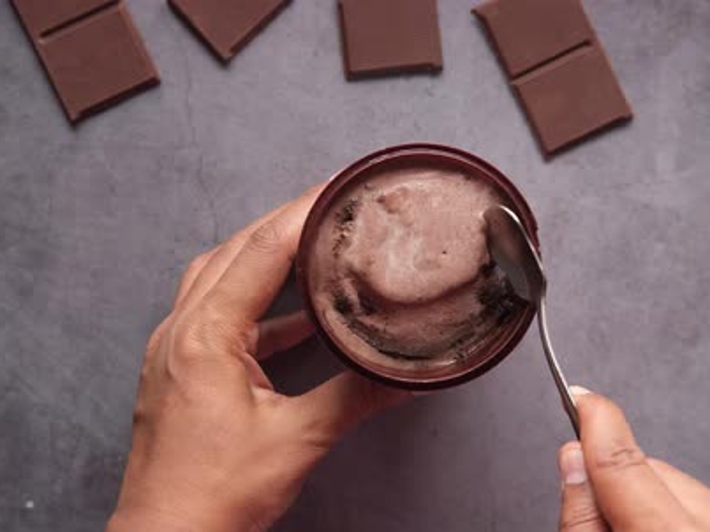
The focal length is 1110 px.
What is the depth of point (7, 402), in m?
0.547
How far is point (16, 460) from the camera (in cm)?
54.6
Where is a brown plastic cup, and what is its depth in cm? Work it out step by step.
Position in the image: (418, 159)
Endpoints: (397, 147), (439, 388)
Span in the image = sqrt((439 - 397)^2 + (388 - 147)^2) = 245 px
Real span: about 8.3 cm
Depth = focal length * real span / span in the image = 1110 * 8.3 / 245 = 37.6 cm
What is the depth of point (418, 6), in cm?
54.0
